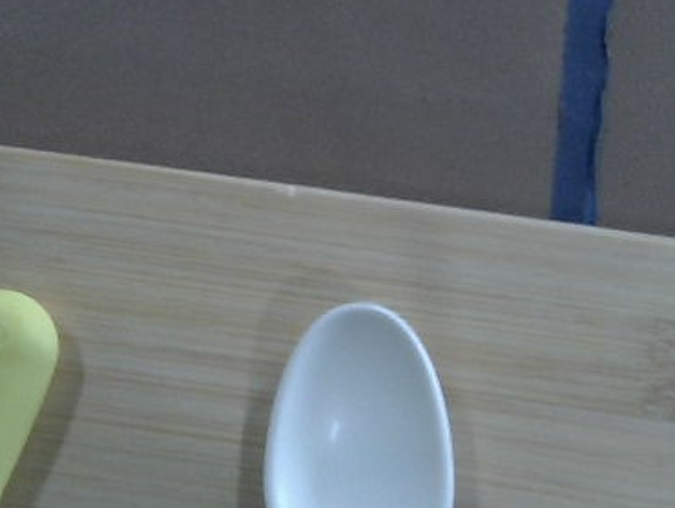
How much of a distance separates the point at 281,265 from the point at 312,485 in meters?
0.042

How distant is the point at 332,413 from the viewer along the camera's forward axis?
0.504 feet

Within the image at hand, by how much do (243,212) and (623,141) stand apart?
8.2 centimetres

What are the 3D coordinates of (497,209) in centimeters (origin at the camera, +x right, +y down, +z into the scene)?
(3.4, -0.9, 18.2)

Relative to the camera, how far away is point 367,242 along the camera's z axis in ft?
0.547

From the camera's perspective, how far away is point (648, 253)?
0.549 ft

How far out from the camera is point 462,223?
0.549 ft

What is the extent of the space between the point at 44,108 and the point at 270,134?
0.163 feet

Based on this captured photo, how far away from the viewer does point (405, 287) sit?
165mm

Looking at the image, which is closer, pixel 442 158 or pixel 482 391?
pixel 482 391

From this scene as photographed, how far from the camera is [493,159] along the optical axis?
184 millimetres

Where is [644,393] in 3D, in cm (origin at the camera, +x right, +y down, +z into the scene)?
(5.8, 2.6, 16.3)

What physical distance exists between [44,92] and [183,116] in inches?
1.22

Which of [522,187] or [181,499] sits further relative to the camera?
[522,187]

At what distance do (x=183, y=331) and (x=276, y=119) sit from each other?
2.03 inches

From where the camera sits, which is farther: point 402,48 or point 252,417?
point 402,48

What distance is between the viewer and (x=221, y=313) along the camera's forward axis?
6.45 inches

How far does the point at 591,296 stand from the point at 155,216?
86 millimetres

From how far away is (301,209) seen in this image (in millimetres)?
167

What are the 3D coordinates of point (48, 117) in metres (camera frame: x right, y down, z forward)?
(-0.063, -0.030, 0.183)

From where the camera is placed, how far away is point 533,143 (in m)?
0.184
